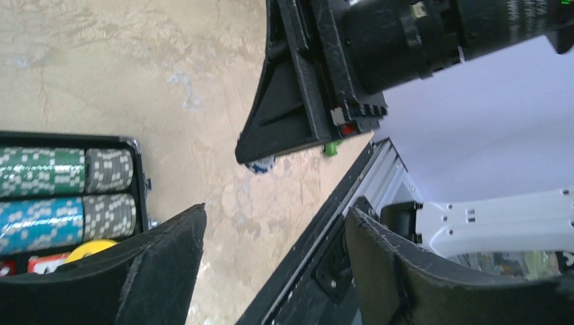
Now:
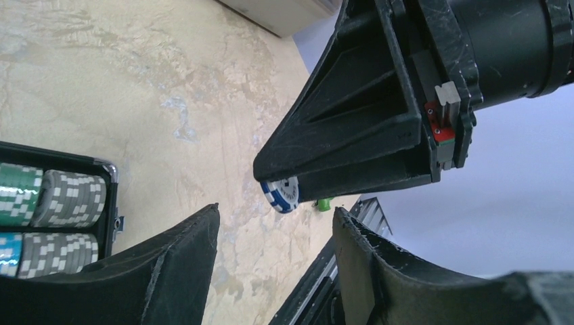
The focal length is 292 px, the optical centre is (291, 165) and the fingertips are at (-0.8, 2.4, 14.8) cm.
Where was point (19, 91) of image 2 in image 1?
[54, 90]
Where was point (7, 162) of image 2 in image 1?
[59, 147]
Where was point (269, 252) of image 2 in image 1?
[281, 197]
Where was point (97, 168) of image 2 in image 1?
[123, 144]
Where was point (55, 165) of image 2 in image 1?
[92, 145]
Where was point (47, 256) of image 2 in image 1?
[100, 211]
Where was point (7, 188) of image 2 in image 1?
[63, 166]
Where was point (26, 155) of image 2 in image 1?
[69, 140]
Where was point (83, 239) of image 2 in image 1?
[123, 197]
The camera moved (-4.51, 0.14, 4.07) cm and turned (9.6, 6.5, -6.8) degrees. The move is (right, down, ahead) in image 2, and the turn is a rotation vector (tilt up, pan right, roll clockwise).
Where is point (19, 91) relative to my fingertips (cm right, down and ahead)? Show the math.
Same point in image 1: (54, 90)
Lens distortion: small
Corrected for the turn = (54, 90) rotated by (-9.6, -6.5, 6.8) degrees = (13, 104)
Shift in y = 104 − 91 = 13 px
Pixels from centre = 104 − 165 = -61 px
Depth = (focal length × move down − pixels from centre × move ahead) / shift = (292 × 0.14 − (-61) × 4.07) / 13 = (40.88 − (-248.27)) / 13 = 289.15 / 13 = 22.2 cm
Right of the camera ≈ -20.9 cm
Down from the camera ≈ -5.6 cm
Offset = (right, down, depth) − fingertips = (-20.9, -5.6, 22.2) − (-0.8, 2.4, 14.8) = (-20.1, -8.0, 7.4) cm
Between the fingers? no
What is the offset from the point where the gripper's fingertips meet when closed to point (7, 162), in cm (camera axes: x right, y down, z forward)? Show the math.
Same point in image 1: (59, 147)
Lens distortion: small
Corrected for the turn = (59, 147) rotated by (-9.6, -6.5, 6.8) degrees = (2, 164)
Shift in x = 2 − 7 = -5 px, too small to triangulate
Depth by eye ≈ 18.7 cm
Right of the camera ≈ -18.4 cm
Down from the camera ≈ -0.1 cm
Offset = (right, down, depth) − fingertips = (-18.4, -0.1, 18.7) − (-0.8, 2.4, 14.8) = (-17.6, -2.5, 3.9) cm
Between the fingers? no
